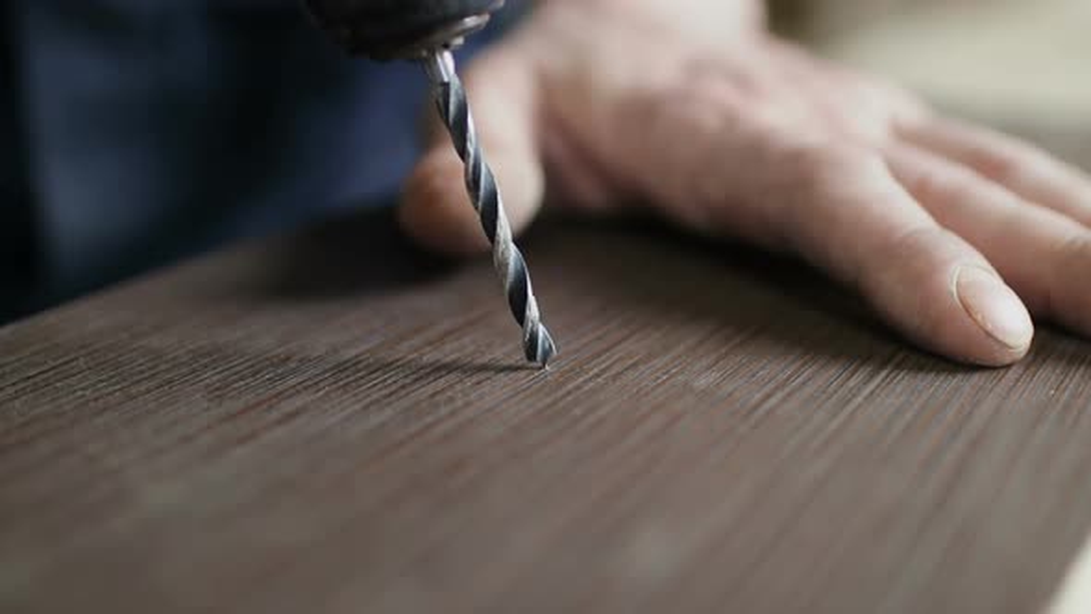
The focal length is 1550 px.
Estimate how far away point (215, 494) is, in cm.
24.0
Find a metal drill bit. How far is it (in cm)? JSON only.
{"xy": [487, 204], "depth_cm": 28.1}
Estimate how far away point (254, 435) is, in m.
0.257
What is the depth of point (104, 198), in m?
0.418
